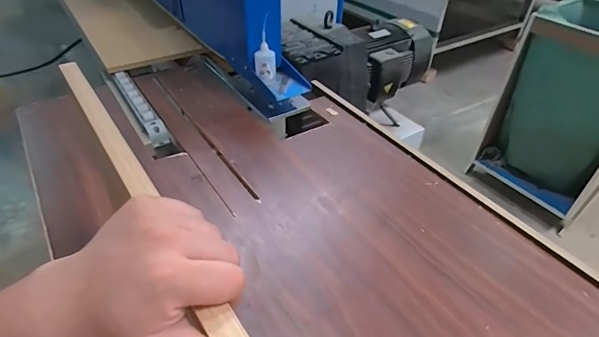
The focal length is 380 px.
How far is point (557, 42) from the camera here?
1.594 meters

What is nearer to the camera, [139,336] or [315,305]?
[139,336]

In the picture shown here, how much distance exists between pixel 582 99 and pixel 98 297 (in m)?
1.945

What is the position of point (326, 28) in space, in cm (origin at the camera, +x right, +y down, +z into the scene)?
(9.1, -47.8, 130.1)

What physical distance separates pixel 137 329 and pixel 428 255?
0.544 metres

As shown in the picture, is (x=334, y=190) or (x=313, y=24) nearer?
(x=334, y=190)

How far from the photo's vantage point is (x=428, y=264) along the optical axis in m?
0.633

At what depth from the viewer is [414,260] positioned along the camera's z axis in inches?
25.15

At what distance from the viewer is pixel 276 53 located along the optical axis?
0.956 metres

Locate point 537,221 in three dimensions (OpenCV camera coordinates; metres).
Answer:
(1.207, 0.269, 1.933)

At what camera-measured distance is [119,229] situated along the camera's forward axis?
8.59 inches

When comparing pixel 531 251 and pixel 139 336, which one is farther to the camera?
pixel 531 251

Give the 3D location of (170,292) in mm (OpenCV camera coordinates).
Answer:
(-67, 65, 198)

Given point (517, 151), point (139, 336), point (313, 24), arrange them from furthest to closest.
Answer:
point (517, 151) → point (313, 24) → point (139, 336)

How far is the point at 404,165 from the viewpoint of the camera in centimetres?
80.8

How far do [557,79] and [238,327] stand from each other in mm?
1913

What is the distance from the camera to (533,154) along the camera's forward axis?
1.881 m

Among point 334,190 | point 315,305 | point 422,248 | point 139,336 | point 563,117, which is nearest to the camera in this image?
point 139,336

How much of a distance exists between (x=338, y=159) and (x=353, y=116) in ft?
0.649

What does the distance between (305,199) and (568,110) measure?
1524 mm

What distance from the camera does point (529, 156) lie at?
1.899 m

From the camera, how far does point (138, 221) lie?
21.8 cm

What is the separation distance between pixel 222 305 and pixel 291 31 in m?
1.229
